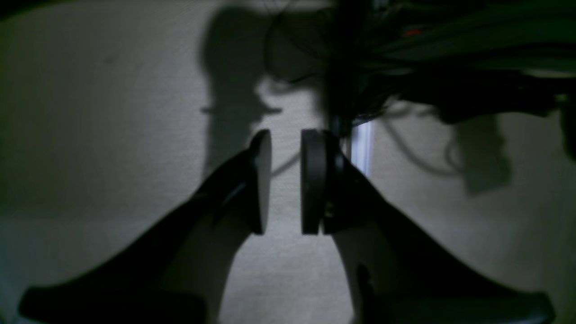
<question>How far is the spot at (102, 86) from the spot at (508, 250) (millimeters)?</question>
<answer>about 432 mm</answer>
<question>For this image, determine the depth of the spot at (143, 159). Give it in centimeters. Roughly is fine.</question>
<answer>about 23 cm</answer>
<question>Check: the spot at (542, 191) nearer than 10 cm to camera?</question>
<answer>no</answer>
